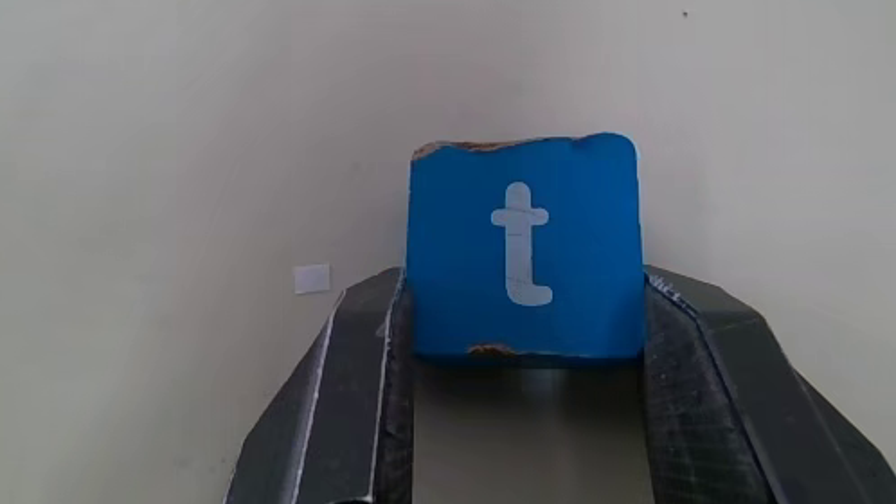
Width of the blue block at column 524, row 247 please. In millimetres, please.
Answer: 32 mm
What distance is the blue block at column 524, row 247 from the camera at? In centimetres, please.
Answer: 9.8 cm
